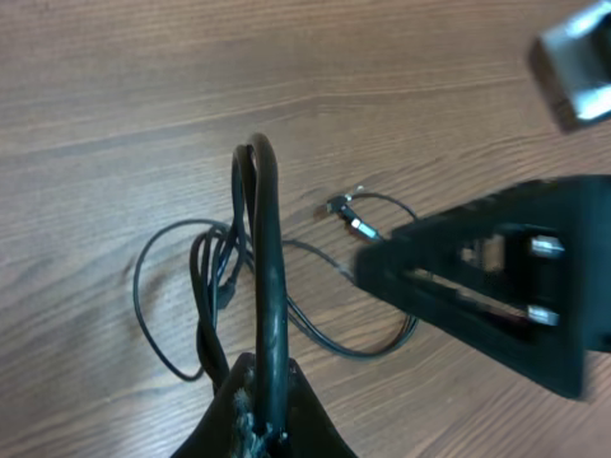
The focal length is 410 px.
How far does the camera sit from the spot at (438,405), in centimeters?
about 45.1 centimeters
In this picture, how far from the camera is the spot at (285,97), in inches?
about 17.8 inches
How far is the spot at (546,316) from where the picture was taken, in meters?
about 0.133 meters
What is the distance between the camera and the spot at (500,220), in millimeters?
about 137 millimeters
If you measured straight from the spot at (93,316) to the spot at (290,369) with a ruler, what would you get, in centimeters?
about 29.5 centimeters
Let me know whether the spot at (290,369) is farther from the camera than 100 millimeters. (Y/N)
N
